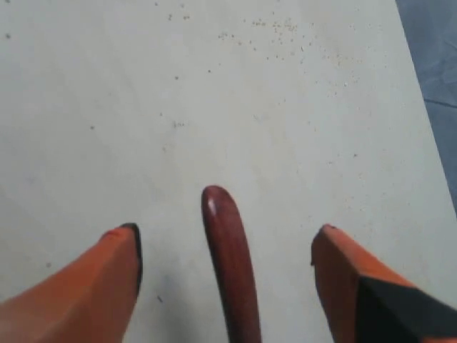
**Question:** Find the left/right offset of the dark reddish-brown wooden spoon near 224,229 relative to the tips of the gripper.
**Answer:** left: 0.3 cm

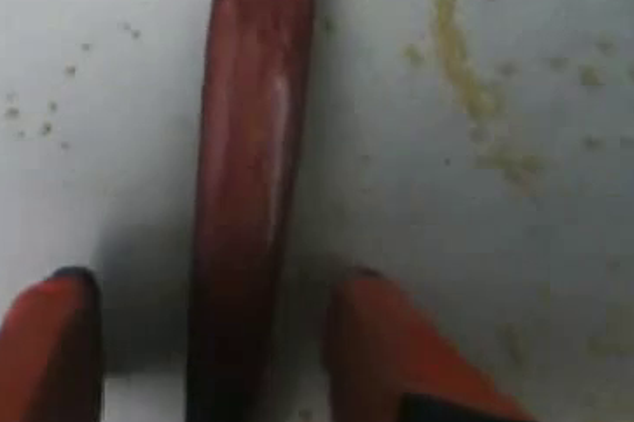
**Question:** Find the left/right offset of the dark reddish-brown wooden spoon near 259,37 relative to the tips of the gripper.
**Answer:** right: 0.4 cm

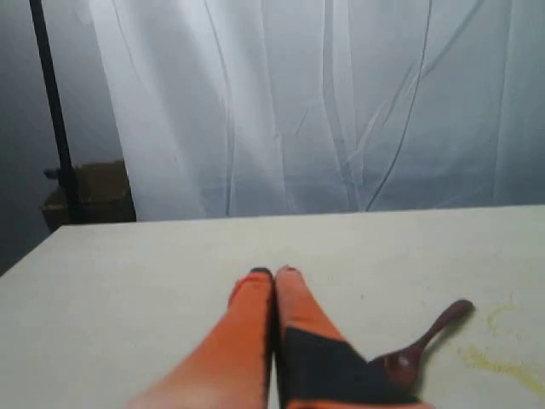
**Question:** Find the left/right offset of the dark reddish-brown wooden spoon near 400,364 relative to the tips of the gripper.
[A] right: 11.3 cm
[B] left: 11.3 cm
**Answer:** A

